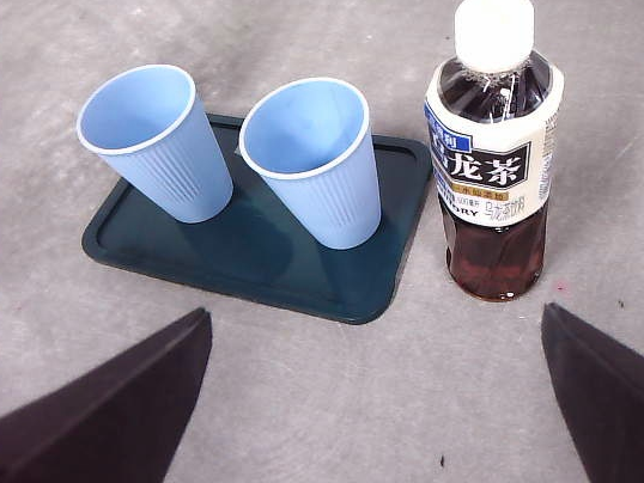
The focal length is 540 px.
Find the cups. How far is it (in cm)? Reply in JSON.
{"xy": [157, 142], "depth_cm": 35.2}
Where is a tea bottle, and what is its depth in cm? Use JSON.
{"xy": [494, 160], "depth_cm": 23.8}
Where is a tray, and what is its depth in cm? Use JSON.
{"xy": [260, 256], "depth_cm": 41.0}
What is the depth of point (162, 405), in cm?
9.9
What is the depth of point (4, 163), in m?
0.524
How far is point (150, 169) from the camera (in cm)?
36.7
